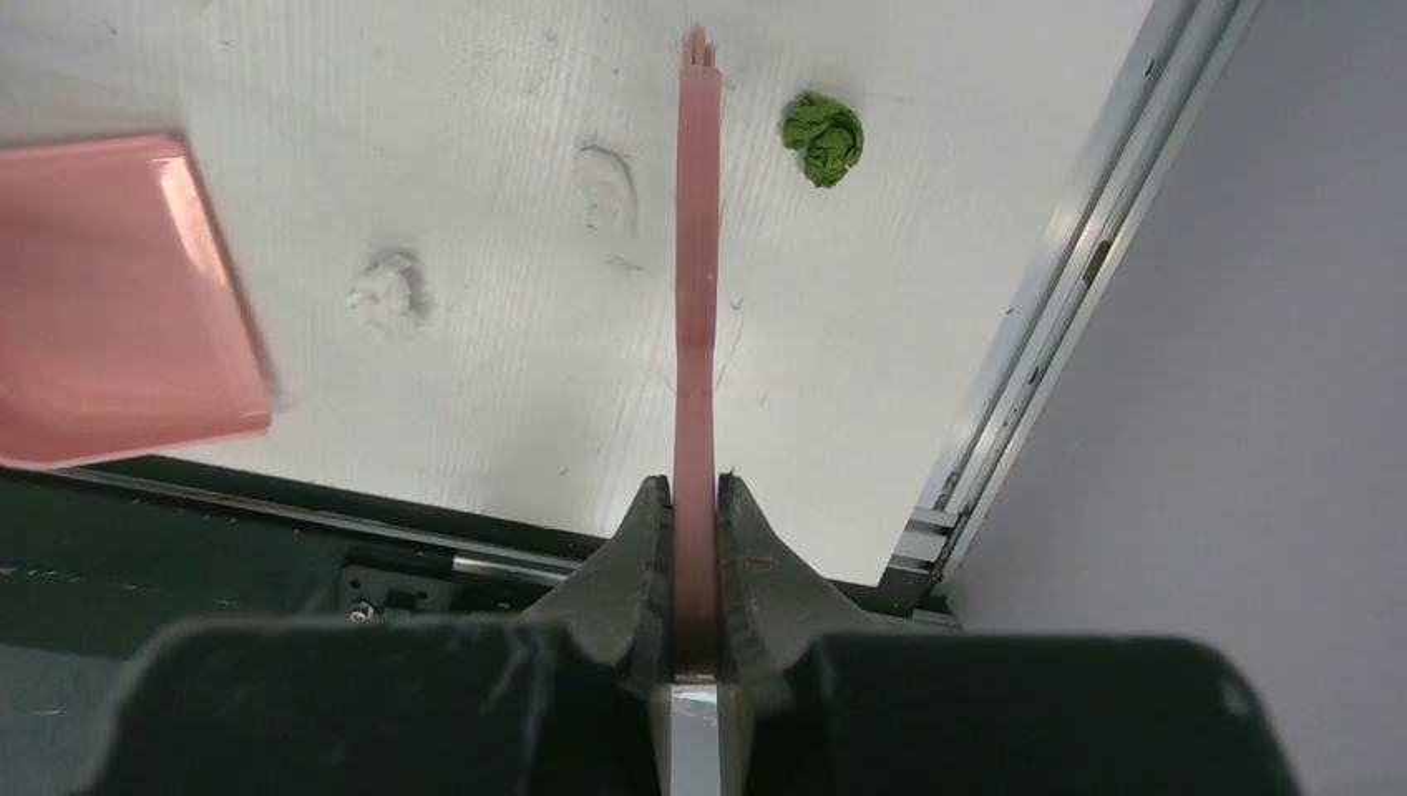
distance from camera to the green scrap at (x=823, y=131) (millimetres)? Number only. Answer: 318
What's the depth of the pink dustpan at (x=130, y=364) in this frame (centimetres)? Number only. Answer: 36.6
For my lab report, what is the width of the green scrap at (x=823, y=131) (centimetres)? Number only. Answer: 3.7
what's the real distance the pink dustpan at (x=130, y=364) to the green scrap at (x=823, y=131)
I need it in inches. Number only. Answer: 14.5
